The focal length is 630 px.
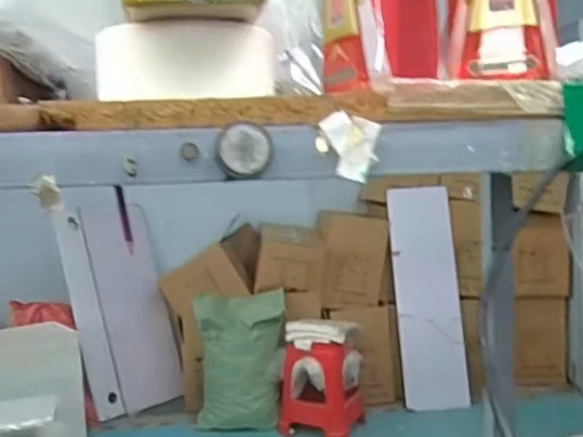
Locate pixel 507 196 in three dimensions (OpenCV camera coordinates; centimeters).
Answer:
(26.2, -2.7, 77.4)

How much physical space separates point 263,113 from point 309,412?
2609mm

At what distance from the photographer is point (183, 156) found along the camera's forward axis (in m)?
0.342

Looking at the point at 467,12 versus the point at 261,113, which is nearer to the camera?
the point at 261,113

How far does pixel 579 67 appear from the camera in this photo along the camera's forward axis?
42.9cm

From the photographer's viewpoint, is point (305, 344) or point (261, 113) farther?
point (305, 344)

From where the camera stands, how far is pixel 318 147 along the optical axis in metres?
0.350

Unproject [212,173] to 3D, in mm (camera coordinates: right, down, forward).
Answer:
(-44, -25, 346)

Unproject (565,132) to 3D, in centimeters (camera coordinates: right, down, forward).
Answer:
(15.8, -5.0, 36.9)

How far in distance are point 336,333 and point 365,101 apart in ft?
8.576

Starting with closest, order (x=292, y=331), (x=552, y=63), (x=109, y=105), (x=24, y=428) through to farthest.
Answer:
(x=109, y=105), (x=552, y=63), (x=24, y=428), (x=292, y=331)

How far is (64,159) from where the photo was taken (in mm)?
336

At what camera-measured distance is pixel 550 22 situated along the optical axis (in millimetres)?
383

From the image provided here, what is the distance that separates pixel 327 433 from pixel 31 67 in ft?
8.113

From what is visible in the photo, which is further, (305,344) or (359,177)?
(305,344)

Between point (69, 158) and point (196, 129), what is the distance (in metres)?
0.071

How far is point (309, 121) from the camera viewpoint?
35.1 cm

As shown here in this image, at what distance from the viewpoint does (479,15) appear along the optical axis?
0.390 metres

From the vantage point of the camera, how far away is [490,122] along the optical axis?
0.362 meters

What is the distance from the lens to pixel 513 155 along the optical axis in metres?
0.368

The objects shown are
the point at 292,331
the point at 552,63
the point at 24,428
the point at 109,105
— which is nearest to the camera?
the point at 109,105

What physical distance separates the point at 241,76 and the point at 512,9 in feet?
0.551

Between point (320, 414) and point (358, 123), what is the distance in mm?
2570
